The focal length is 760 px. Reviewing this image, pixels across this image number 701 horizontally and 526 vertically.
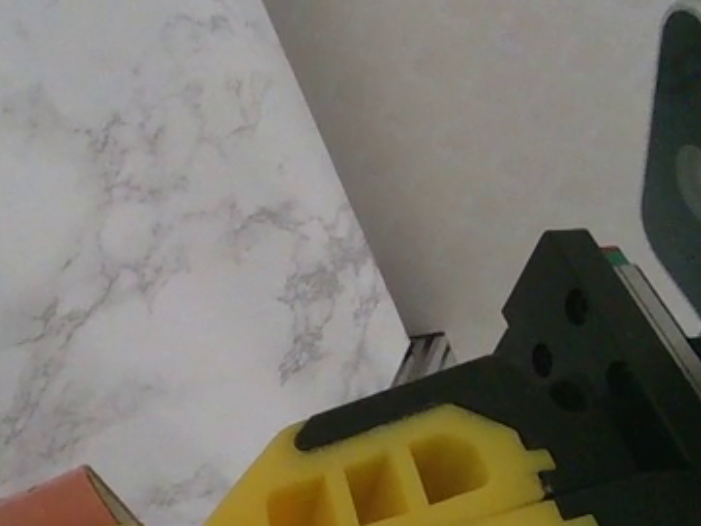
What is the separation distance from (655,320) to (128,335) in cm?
29.6

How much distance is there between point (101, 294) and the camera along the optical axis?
36.7 cm

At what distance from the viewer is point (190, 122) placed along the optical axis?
456 mm

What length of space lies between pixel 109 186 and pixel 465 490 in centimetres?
31.2

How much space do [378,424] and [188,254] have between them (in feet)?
1.077

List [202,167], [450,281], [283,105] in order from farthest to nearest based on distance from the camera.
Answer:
1. [450,281]
2. [283,105]
3. [202,167]

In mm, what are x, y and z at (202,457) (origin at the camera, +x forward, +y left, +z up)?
(407, 82, -108)

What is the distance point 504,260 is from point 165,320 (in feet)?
1.198

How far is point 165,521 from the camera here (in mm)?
372

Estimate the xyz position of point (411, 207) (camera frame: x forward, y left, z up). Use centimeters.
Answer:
(68.0, -5.2, 4.7)

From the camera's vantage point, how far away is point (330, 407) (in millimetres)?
532

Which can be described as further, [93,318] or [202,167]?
[202,167]

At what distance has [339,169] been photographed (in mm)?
677

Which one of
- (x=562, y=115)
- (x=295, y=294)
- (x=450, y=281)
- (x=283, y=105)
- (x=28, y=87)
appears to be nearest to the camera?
(x=28, y=87)

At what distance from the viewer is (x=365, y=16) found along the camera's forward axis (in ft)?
1.988

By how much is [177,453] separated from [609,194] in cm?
40.4

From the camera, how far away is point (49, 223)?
34.6 centimetres

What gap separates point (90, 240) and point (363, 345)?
0.277m

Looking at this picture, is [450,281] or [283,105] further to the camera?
[450,281]

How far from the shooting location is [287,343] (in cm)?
50.1

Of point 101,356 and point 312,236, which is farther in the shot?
point 312,236

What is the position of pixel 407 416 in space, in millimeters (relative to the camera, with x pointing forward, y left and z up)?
(120, -9, -24)

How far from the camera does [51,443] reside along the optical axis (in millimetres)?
321
